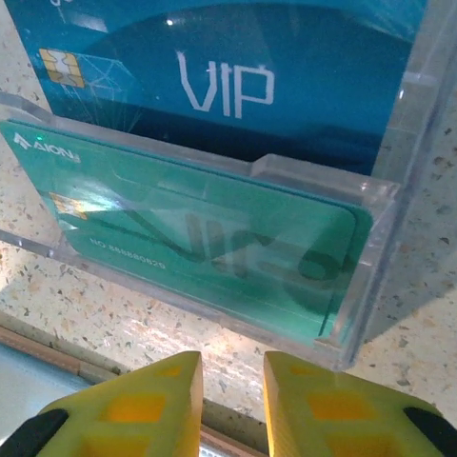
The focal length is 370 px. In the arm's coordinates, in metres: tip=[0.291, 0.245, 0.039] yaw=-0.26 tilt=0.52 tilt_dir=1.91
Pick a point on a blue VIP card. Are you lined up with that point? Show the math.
Blue VIP card: at (226, 86)
Going straight down, the gripper lands at: (258, 337)
Gap right in the image ≈ 0.005 m, after correcting for the viewing angle (in raw pixels, the point is left of the landing spot)
Gap up in the image ≈ 0.062 m
Image right, in the arm's axes = (cos(yaw), sin(yaw)) = (cos(-0.26), sin(-0.26)) = (0.966, -0.257)
Image up, in the arm's axes = (-sin(yaw), cos(yaw)) = (0.257, 0.966)
Move = gap right × image right + gap up × image up = 0.005 × (0.966, -0.257) + 0.062 × (0.257, 0.966) = (0.021, 0.059) m
New position = tip + move = (0.291, 0.245) + (0.021, 0.059) = (0.312, 0.304) m
Length of the move = √(0.021² + 0.059²) = 0.063 m
Lined up (within 0.02 m)? 0.063 ≥ 0.02, so no
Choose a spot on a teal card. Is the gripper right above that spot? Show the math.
Teal card: at (207, 247)
Going straight down, the gripper lands at: (258, 337)
Gap right in the image ≈ -0.005 m
Gap up in the image ≈ 0.031 m
Image right, in the arm's axes = (cos(yaw), sin(yaw)) = (cos(-0.26), sin(-0.26)) = (0.966, -0.257)
Image up, in the arm's axes = (-sin(yaw), cos(yaw)) = (0.257, 0.966)
Move = gap right × image right + gap up × image up = -0.005 × (0.966, -0.257) + 0.031 × (0.257, 0.966) = (0.003, 0.031) m
New position = tip + move = (0.291, 0.245) + (0.003, 0.031) = (0.294, 0.276) m
Length of the move = √(0.003² + 0.031²) = 0.031 m
Lined up (within 0.02 m)? 0.031 ≥ 0.02, so no
